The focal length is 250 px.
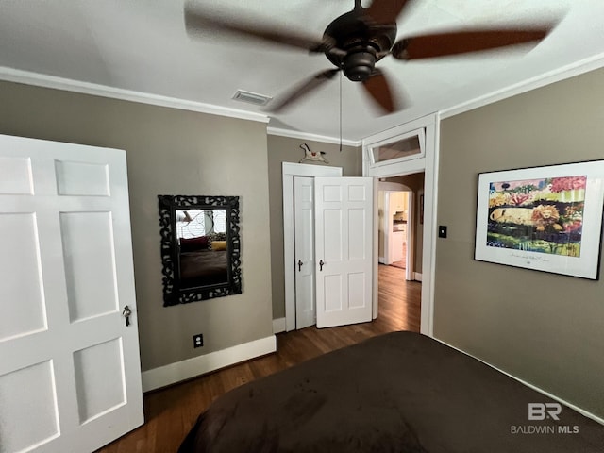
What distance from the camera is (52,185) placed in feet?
4.70

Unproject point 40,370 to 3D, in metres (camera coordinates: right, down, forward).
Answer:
(-1.51, 0.83, 1.42)

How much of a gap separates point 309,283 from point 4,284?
8.65 ft

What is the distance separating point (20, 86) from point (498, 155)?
3.58 meters

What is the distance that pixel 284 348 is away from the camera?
2.79 m

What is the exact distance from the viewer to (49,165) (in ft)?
4.67

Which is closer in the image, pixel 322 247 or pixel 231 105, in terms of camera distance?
pixel 231 105

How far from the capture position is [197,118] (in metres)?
2.21

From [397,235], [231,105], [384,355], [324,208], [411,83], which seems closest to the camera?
[384,355]

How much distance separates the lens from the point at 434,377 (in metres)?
1.36

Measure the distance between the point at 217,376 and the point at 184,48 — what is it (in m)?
2.61

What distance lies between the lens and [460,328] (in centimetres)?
240

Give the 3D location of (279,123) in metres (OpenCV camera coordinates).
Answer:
(-0.24, -1.14, 2.72)

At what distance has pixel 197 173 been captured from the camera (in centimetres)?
223

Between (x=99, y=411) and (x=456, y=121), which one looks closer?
(x=99, y=411)

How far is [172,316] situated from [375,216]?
2651 mm

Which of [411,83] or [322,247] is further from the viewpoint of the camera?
[322,247]

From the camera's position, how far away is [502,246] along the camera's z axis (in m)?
2.05

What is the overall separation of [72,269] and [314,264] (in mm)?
2361

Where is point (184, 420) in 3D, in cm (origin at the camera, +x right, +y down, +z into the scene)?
(-88, 146, 185)

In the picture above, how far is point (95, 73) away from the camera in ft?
5.47

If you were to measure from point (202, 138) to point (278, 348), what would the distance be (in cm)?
235

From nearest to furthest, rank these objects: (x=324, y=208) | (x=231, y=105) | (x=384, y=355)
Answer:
1. (x=384, y=355)
2. (x=231, y=105)
3. (x=324, y=208)
